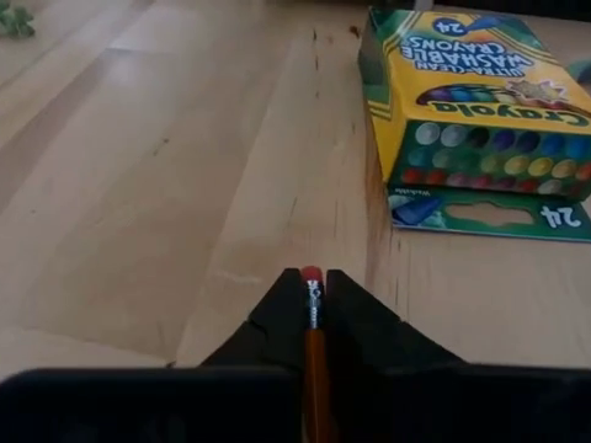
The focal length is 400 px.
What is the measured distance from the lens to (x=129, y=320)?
0.107 meters

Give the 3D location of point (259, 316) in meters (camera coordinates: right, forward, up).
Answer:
(-0.007, 0.077, -0.018)

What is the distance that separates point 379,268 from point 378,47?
9.9cm

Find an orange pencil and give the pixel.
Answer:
(312, 323)

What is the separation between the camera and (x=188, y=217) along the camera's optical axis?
0.131 m

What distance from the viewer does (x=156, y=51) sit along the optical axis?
196 millimetres

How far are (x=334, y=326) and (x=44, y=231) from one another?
99mm

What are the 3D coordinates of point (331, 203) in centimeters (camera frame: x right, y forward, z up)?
(1.2, 14.0, 0.6)

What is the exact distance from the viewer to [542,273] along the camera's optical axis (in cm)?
12.8

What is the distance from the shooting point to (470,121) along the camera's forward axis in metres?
0.124

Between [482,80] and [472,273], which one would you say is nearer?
[472,273]

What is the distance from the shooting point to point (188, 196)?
137 millimetres

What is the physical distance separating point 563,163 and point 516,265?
0.121 feet

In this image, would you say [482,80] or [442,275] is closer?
[442,275]

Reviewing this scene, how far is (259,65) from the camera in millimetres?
193

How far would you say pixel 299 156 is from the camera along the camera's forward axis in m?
0.154

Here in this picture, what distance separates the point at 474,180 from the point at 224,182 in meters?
0.086
